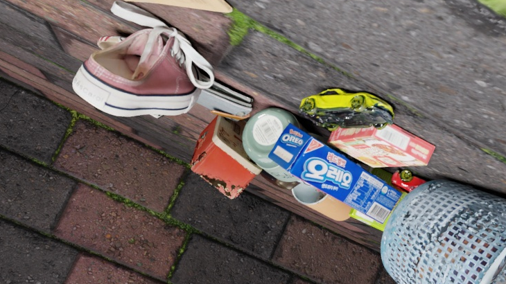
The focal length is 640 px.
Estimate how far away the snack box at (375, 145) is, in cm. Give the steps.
Edge pixels: (335, 147), (432, 144)
Actual size ~ 11.6 cm
Size in the image = sqrt((432 - 335)**2 + (147 - 144)**2) = 97 px
Depth = focal length * actual size / size in the image = 640 * 11.6 / 97 = 76.5 cm
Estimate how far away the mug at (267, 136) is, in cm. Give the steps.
Edge pixels: (278, 107), (278, 180)
Actual size ~ 10.0 cm
Size in the image = 180 - 107 = 73 px
Depth = focal length * actual size / size in the image = 640 * 10.0 / 73 = 87.7 cm
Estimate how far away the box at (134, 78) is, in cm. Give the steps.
Edge pixels: (133, 33), (133, 116)
Actual size ~ 11.3 cm
Size in the image = 116 - 33 = 83 px
Depth = focal length * actual size / size in the image = 640 * 11.3 / 83 = 87.1 cm
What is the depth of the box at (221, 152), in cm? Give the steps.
Edge pixels: (200, 133), (252, 180)
Actual size ~ 10.6 cm
Size in the image = sqrt((252 - 200)**2 + (180 - 133)**2) = 70 px
Depth = focal length * actual size / size in the image = 640 * 10.6 / 70 = 96.9 cm
